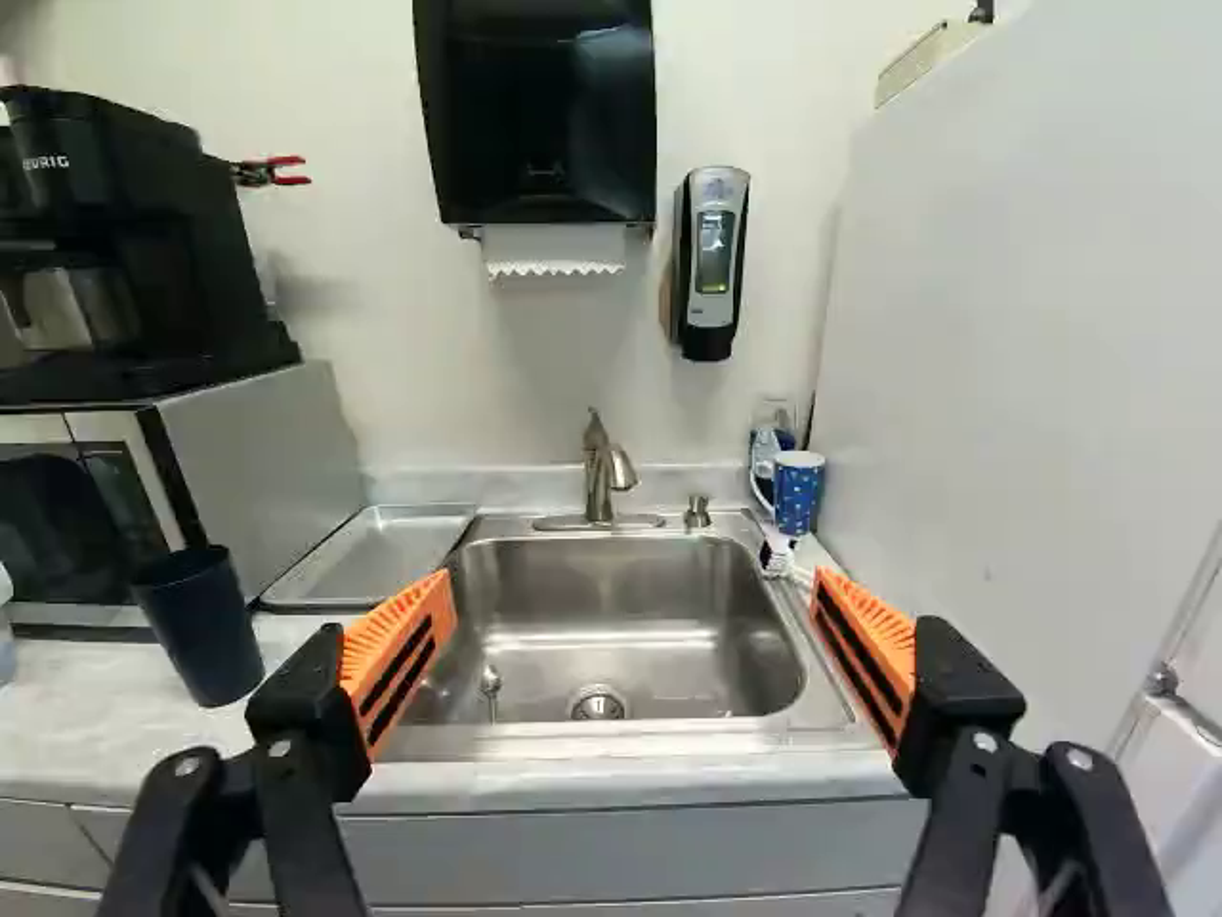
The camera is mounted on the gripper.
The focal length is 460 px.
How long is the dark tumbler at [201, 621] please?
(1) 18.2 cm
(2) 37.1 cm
(1) 18.2 cm
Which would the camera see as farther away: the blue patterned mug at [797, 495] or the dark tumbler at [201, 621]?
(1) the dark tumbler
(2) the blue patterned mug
(2) the blue patterned mug
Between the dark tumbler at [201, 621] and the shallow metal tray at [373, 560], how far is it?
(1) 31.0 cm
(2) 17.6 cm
(1) 31.0 cm
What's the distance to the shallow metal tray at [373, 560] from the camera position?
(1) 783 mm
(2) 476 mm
(1) 783 mm
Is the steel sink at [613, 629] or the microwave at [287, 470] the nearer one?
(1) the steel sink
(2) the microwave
(2) the microwave
